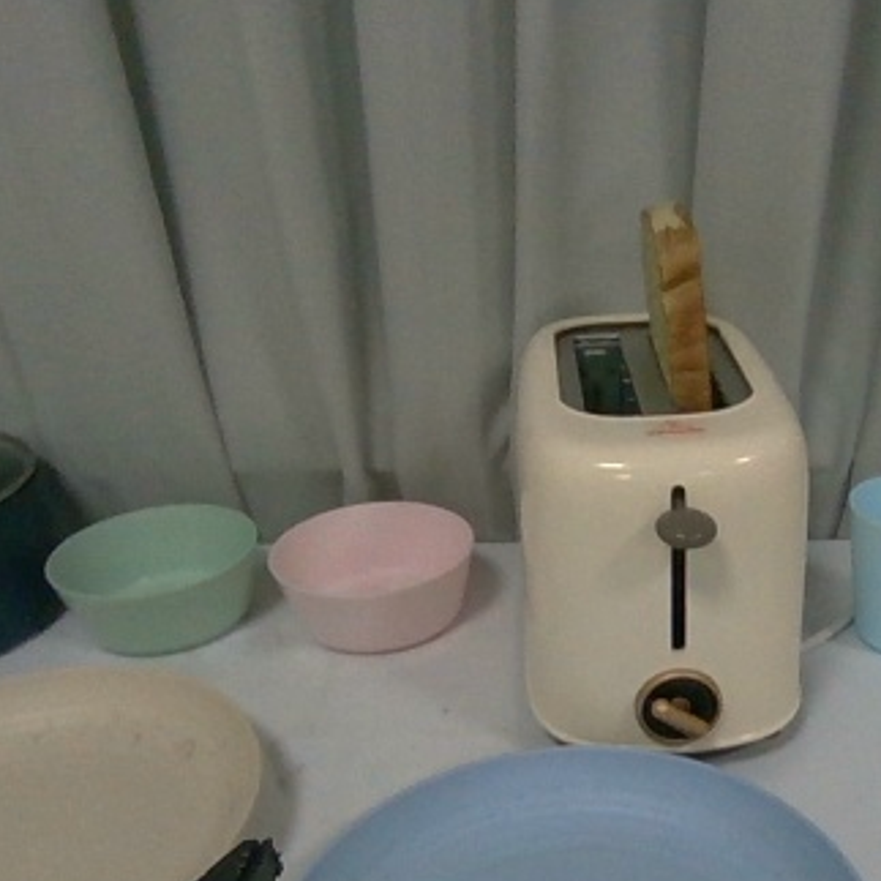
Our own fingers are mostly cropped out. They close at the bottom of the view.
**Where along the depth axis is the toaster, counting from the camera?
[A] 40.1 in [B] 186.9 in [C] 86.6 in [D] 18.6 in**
D

